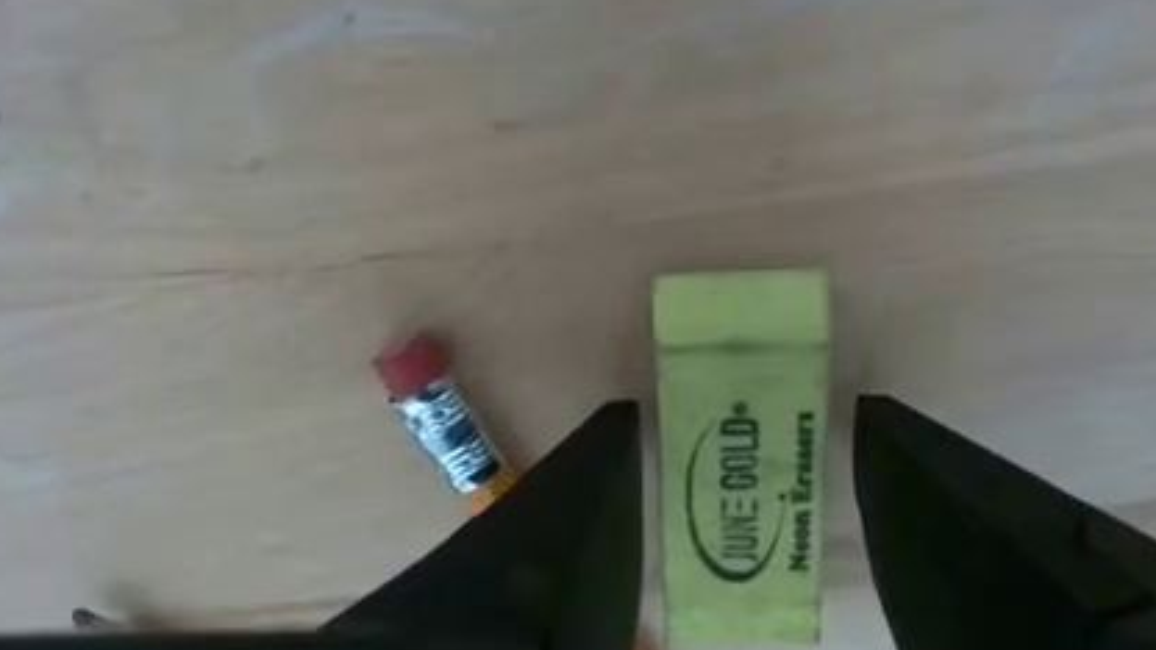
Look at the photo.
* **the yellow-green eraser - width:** 2cm.
